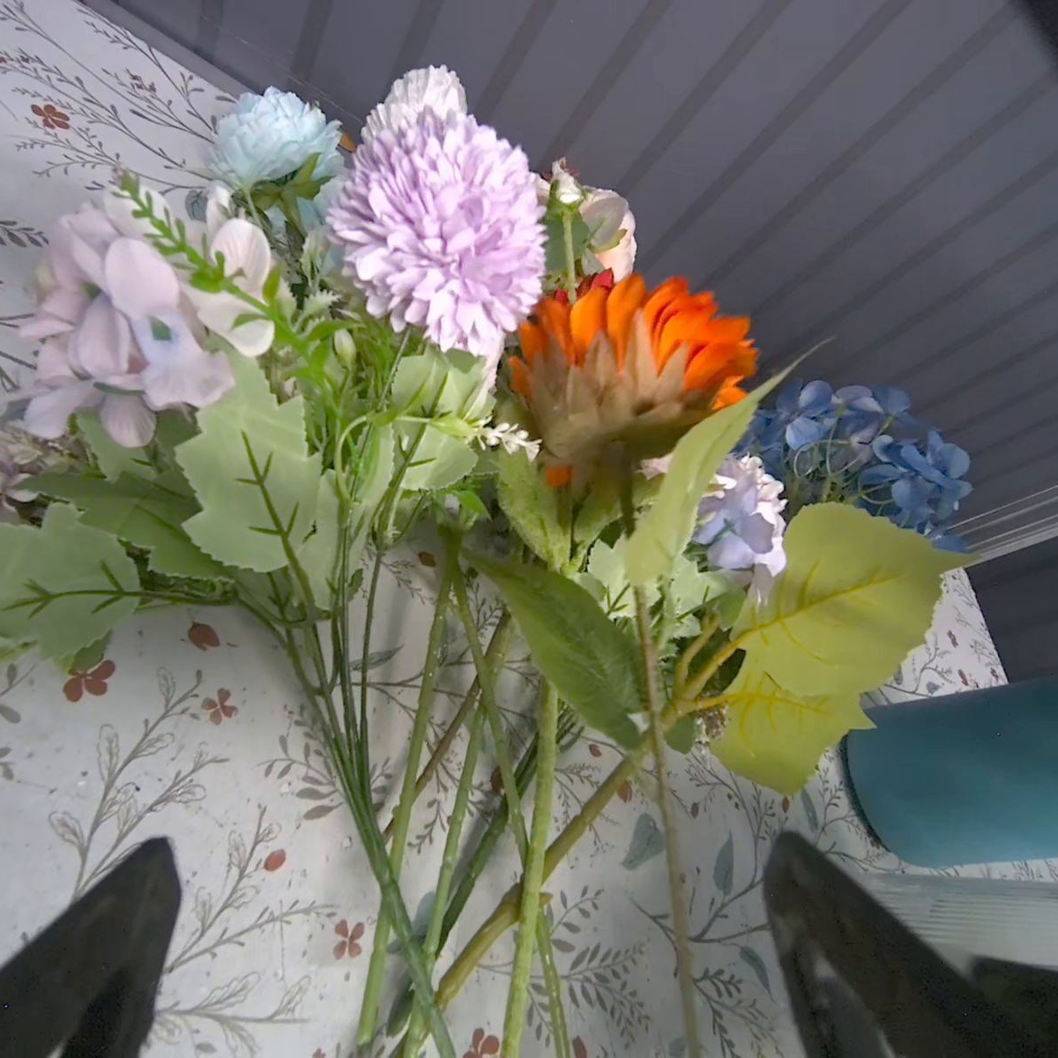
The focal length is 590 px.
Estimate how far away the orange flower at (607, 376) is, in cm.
21.9
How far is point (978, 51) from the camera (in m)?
0.36
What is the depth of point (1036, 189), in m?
0.42
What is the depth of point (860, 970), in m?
0.07
